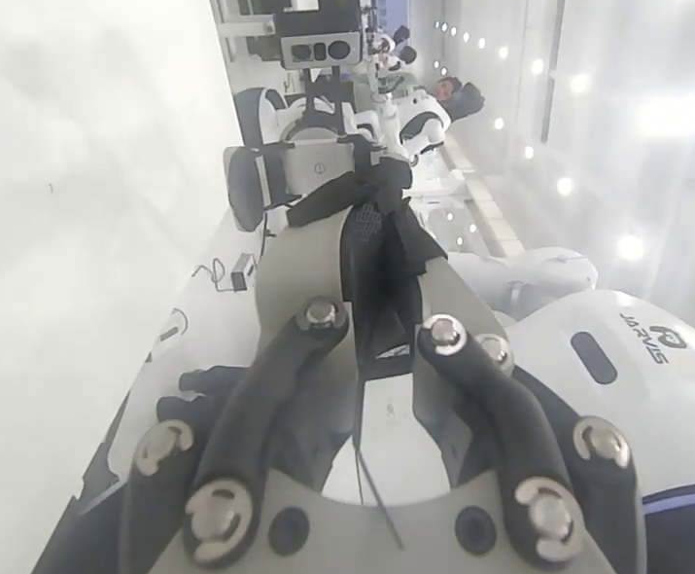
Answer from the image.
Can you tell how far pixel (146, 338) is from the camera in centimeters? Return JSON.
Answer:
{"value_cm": 51.7}
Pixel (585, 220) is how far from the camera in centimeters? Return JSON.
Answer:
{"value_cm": 558.3}
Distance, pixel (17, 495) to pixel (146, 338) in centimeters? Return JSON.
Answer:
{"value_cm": 18.4}
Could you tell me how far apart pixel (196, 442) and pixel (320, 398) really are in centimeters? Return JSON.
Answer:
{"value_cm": 2.2}
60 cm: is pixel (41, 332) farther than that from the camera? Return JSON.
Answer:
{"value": false}
